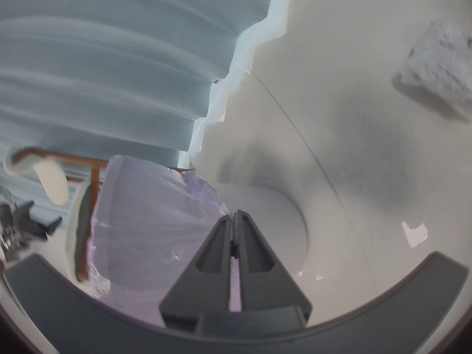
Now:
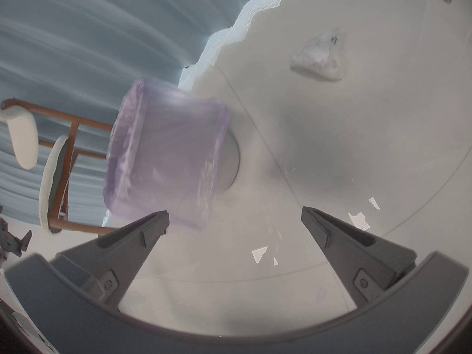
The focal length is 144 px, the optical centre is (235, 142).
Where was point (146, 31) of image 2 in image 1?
[152, 46]
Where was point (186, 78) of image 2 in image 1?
[217, 96]
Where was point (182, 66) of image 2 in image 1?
[209, 82]
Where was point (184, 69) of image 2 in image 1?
[213, 84]
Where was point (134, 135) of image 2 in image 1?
moved
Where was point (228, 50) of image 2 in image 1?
[269, 53]
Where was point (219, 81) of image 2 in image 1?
[263, 101]
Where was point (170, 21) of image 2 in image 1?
[180, 26]
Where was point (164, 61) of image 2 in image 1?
[185, 79]
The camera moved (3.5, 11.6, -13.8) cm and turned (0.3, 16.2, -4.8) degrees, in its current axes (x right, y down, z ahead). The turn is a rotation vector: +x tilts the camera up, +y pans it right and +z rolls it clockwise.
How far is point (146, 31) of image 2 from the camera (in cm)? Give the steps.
Same point in image 1: (152, 46)
Lens distortion: too large to triangulate
Estimated depth ≈ 38.6 cm
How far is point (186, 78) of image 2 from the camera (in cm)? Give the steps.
Same point in image 1: (217, 96)
Lens distortion: too large to triangulate
Estimated depth ≈ 61.1 cm
